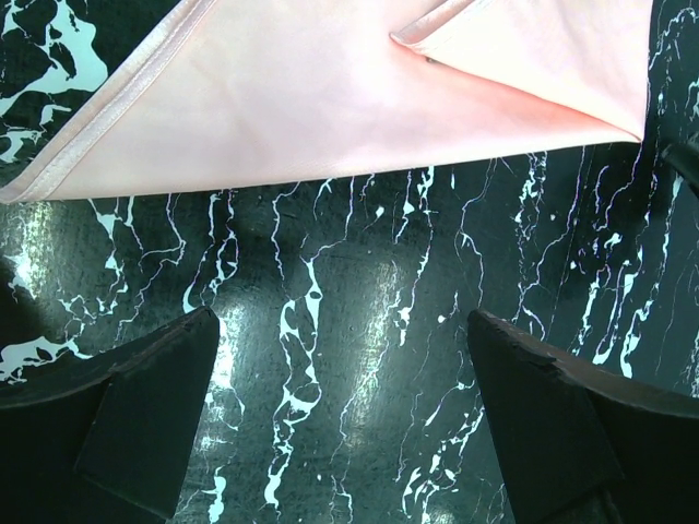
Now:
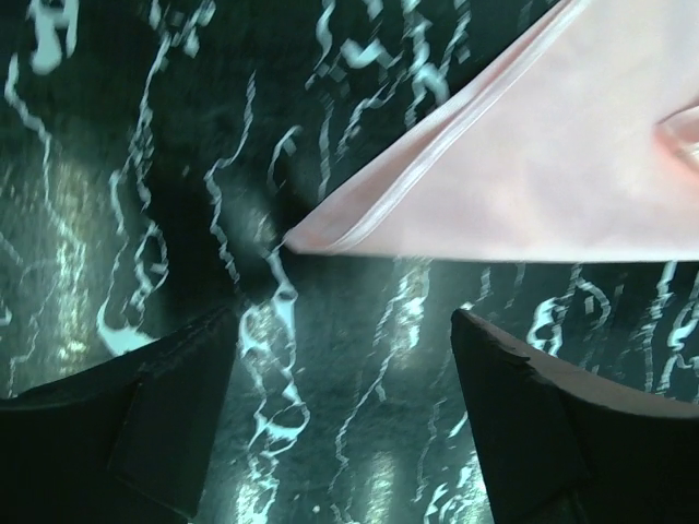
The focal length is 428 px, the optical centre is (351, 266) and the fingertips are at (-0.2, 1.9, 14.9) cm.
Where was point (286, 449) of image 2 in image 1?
[302, 419]
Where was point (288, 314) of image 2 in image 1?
[315, 309]
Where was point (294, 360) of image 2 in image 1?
[315, 346]
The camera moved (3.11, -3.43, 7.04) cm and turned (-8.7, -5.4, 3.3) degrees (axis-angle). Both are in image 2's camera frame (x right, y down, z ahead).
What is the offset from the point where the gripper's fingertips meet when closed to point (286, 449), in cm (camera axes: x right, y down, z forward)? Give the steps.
In image 1: (302, 419)
Lens distortion: small
Without the rotation = (302, 419) rotated by (8.7, 5.4, -3.3) degrees = (350, 350)
Shift in y = 350 - 449 = -99 px
Pixels from centre = 350 - 266 = 84 px
Depth = (focal length × move down - pixels from centre × move ahead) / shift = (428 × (-3.43) - 84 × 7.04) / (-99) = (-1468.04 - 591.36) / (-99) = -2059.4 / (-99) = 20.8 cm
Right of the camera = (x - centre x) × depth / focal length = (286 - 351) × 20.8 / 428 = -3.2 cm
Down from the camera = (y - centre y) × depth / focal length = (449 - 266) × 20.8 / 428 = 8.9 cm
From the fingertips = (right, down, depth) - fingertips = (-3.2, 8.9, 20.8) - (-0.2, 1.9, 14.9) = (-3.0, 7.0, 5.9) cm
Between the fingers? no
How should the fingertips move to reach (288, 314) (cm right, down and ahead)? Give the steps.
In image 1: (315, 309)
Lens distortion: small
Without the rotation = (315, 309) rotated by (8.7, 5.4, -3.3) degrees = (356, 245)
Shift in y = 245 - 314 = -69 px
Pixels from centre = 245 - 266 = -21 px
Depth = (focal length × move down - pixels from centre × move ahead) / shift = (428 × (-3.43) - (-21) × 7.04) / (-69) = (-1468.04 - (-147.84)) / (-69) = -1320.2 / (-69) = 19.1 cm
Right of the camera = (x - centre x) × depth / focal length = (288 - 351) × 19.1 / 428 = -2.8 cm
Down from the camera = (y - centre y) × depth / focal length = (314 - 266) × 19.1 / 428 = 2.1 cm
From the fingertips = (right, down, depth) - fingertips = (-2.8, 2.1, 19.1) - (-0.2, 1.9, 14.9) = (-2.6, 0.2, 4.2) cm
Between the fingers? no
